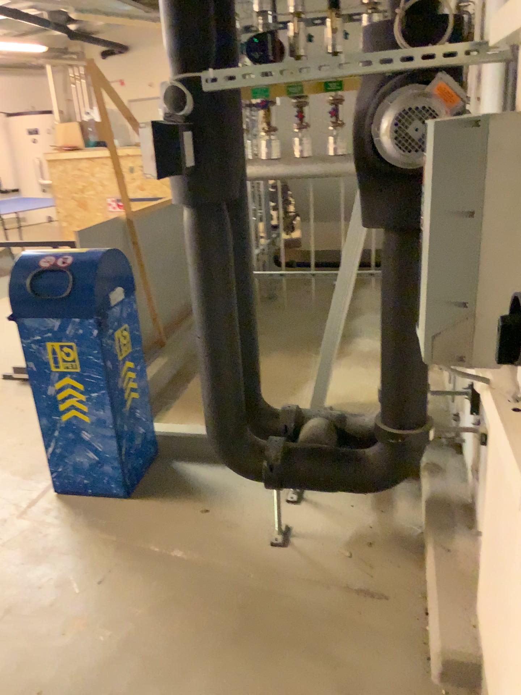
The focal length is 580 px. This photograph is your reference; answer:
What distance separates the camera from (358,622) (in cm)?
186

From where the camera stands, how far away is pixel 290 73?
4.81 ft

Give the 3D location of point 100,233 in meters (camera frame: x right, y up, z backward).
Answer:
(-1.06, 0.71, -3.85)

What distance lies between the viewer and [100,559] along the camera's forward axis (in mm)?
2213

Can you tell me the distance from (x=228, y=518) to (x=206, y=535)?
4.9 inches

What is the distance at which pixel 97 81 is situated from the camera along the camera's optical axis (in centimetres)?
368

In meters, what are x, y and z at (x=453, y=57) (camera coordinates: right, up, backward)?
(0.47, 0.69, -1.41)

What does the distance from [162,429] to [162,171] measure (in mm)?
1616

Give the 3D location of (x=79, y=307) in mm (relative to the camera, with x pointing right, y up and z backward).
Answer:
(-722, 132, -2301)

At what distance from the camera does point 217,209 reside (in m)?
1.83

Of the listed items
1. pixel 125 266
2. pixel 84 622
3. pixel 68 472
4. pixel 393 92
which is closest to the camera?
pixel 393 92

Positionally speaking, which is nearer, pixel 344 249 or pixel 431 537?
pixel 431 537

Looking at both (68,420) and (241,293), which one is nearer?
(241,293)

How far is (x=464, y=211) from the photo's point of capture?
939mm

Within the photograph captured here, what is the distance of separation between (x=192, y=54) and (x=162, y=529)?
5.76ft

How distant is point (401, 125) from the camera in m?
1.28

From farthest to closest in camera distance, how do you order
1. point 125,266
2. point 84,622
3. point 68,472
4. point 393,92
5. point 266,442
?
point 68,472
point 125,266
point 266,442
point 84,622
point 393,92

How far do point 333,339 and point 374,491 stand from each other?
3.58ft

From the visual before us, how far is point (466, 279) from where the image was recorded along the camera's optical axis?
98cm

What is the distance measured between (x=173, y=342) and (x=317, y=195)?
141cm

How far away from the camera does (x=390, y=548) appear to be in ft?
7.09

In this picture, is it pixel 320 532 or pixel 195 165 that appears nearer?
pixel 195 165

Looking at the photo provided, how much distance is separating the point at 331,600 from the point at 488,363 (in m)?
1.23
